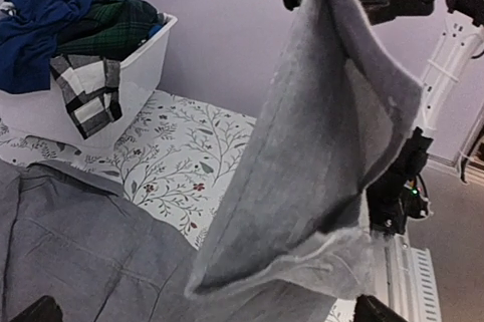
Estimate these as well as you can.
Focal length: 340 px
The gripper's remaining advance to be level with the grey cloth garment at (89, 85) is 35.0 centimetres.
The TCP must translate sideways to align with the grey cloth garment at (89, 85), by 15.2 centimetres to the left.
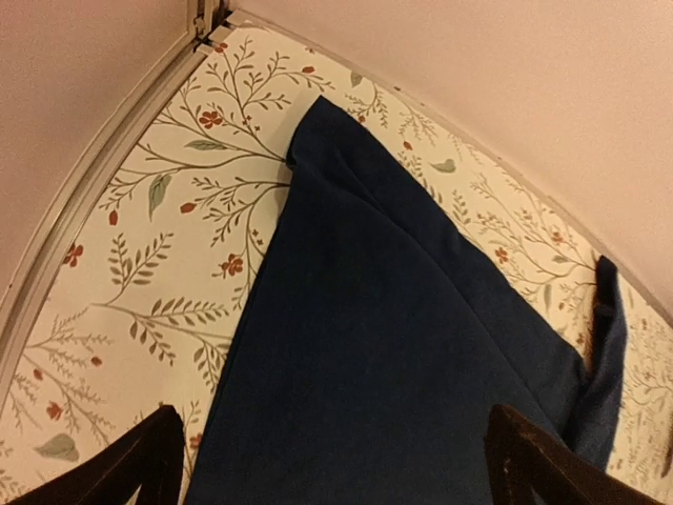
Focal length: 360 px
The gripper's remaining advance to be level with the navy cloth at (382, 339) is 12.3 centimetres.
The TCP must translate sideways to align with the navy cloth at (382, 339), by 3.2 centimetres to the right.
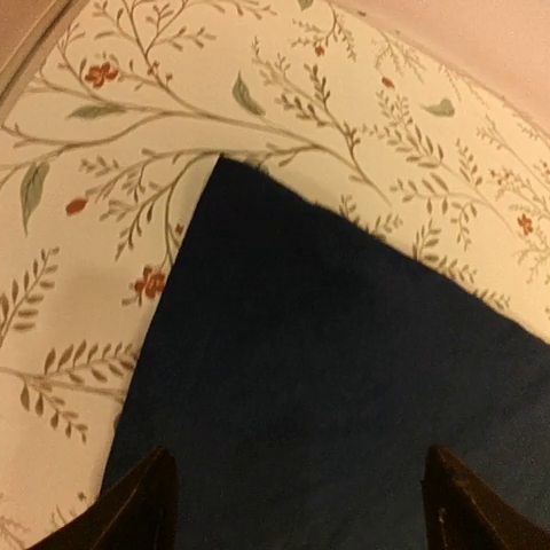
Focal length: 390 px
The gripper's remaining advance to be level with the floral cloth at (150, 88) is 12.3 centimetres.
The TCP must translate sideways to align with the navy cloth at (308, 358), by 0.4 centimetres to the right.
